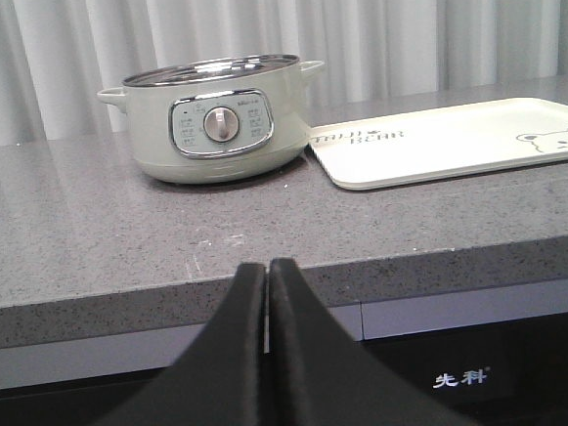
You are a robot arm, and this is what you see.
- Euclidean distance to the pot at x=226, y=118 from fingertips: 0.43 m
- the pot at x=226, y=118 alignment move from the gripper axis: 0.03 m left, 0.07 m down
